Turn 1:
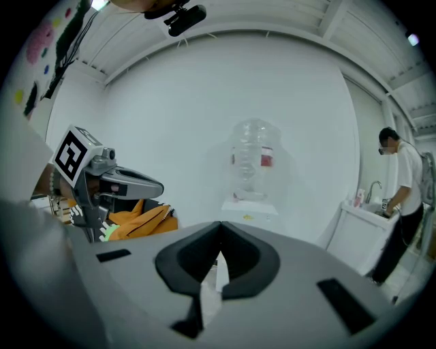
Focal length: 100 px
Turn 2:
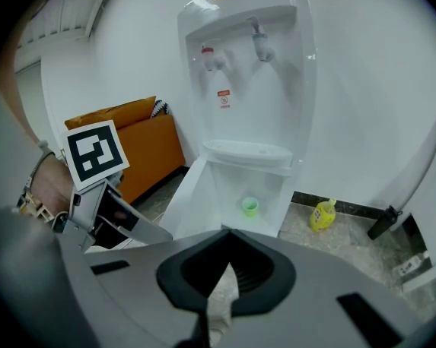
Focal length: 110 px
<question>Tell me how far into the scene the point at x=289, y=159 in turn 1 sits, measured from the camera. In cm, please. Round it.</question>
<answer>69 cm</answer>
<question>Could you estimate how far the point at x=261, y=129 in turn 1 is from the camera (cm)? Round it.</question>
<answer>51 cm</answer>
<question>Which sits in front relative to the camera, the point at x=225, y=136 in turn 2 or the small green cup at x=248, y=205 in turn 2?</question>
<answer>the point at x=225, y=136 in turn 2</answer>
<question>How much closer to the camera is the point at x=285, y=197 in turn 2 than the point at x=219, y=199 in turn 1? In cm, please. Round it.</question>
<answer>48 cm</answer>
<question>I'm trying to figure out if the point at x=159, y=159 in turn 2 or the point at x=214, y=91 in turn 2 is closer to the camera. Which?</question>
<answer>the point at x=214, y=91 in turn 2</answer>
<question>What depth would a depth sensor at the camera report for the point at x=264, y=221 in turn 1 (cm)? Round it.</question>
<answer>47 cm</answer>
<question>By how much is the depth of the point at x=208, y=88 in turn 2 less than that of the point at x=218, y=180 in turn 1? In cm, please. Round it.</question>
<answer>53 cm</answer>
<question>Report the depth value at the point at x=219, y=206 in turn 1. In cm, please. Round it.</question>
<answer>81 cm</answer>
